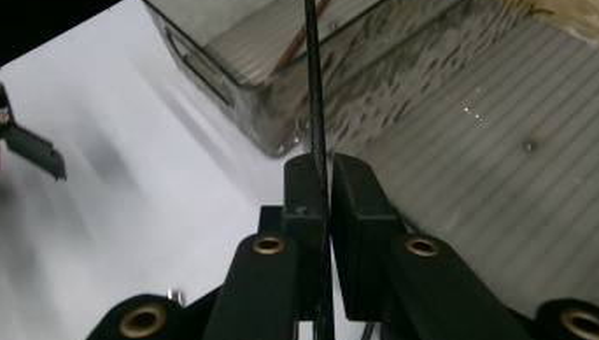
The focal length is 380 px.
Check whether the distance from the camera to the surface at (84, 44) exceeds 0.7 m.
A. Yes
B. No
B
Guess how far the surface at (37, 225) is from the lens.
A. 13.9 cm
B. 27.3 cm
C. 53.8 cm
B
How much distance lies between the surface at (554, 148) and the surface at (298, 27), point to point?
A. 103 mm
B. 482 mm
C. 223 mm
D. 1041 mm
C
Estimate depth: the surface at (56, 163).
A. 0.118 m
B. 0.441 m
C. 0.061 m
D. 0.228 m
D
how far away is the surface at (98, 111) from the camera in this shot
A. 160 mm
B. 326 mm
B
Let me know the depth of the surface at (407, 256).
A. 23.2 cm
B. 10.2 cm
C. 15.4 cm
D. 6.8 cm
D
